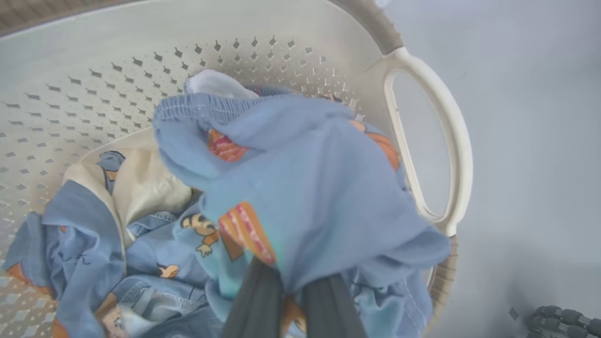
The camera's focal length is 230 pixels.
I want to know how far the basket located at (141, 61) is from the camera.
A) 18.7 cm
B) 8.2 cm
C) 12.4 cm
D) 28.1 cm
C) 12.4 cm
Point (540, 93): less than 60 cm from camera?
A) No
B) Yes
B) Yes
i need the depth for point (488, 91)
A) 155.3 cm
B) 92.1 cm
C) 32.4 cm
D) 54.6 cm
C) 32.4 cm
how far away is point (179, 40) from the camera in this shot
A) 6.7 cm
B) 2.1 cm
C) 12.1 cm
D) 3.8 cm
C) 12.1 cm
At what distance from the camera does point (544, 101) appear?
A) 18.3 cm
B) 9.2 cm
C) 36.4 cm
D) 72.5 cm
C) 36.4 cm
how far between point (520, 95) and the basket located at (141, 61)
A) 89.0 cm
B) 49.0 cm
B) 49.0 cm
